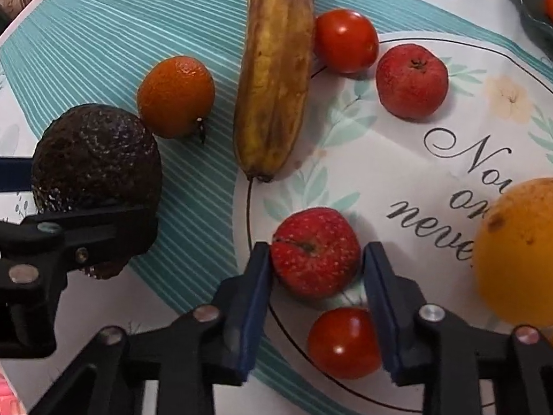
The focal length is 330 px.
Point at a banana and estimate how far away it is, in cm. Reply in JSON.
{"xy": [274, 66], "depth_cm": 12.5}
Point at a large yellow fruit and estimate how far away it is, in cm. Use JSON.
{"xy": [541, 247], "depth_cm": 7.9}
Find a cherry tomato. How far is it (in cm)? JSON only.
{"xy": [343, 344], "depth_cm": 9.6}
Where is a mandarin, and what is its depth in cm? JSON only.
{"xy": [176, 96], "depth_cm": 13.1}
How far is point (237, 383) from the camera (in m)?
0.07
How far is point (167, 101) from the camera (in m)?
0.13
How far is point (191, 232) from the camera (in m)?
0.14
